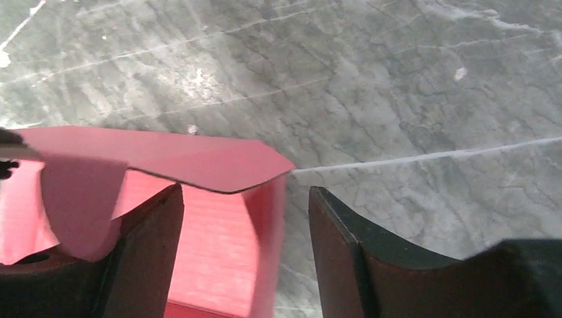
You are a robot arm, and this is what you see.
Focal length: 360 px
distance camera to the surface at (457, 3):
15.1 centimeters
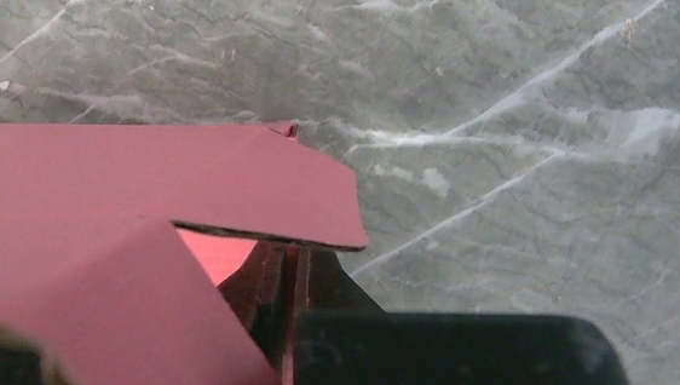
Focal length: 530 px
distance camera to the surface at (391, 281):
15.7 centimeters
